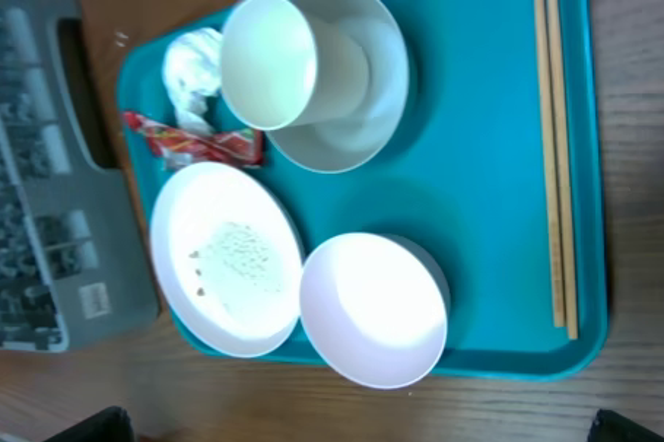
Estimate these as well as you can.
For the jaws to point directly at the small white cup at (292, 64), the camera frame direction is up.
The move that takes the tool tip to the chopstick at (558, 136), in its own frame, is 12 cm to the right, 2 cm up and 23 cm forward.
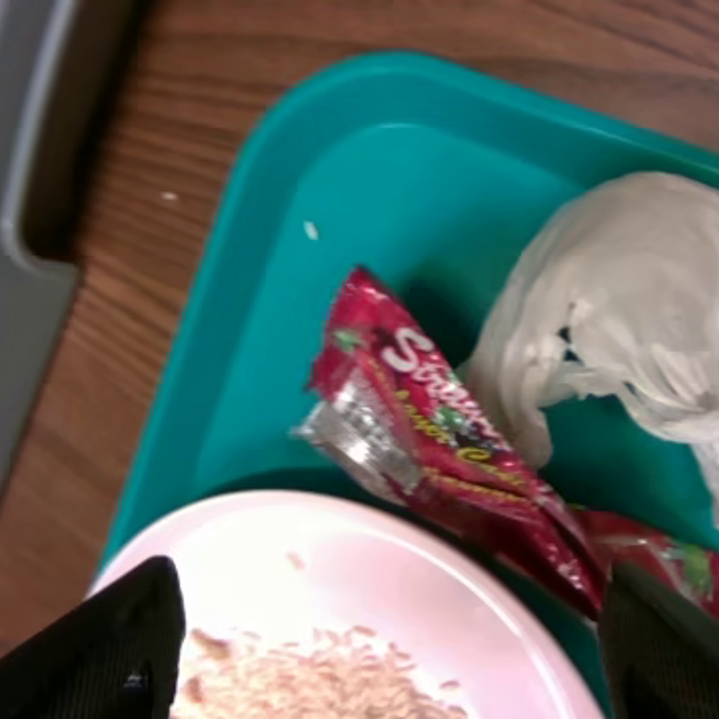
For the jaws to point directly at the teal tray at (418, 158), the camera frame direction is up.
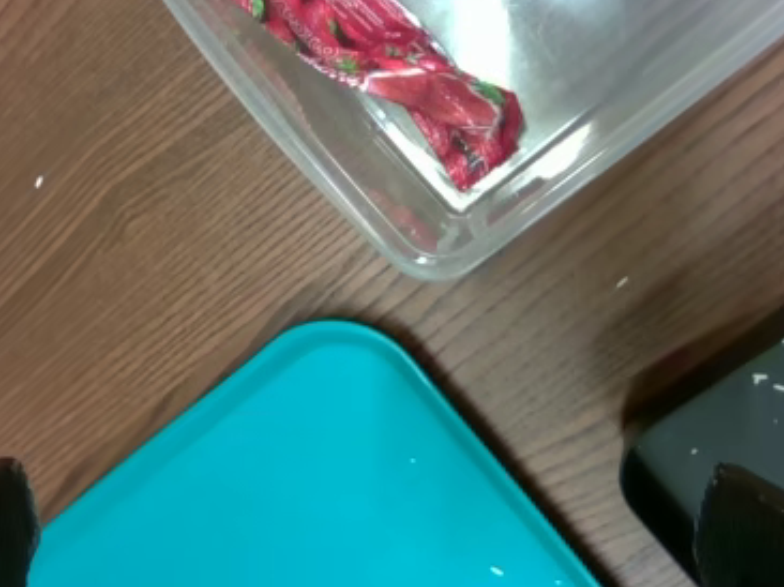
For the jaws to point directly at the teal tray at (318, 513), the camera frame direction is down.
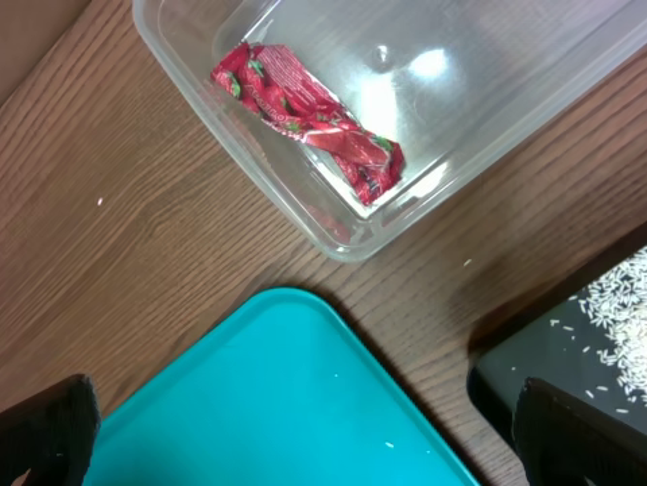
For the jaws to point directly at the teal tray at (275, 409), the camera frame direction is down.
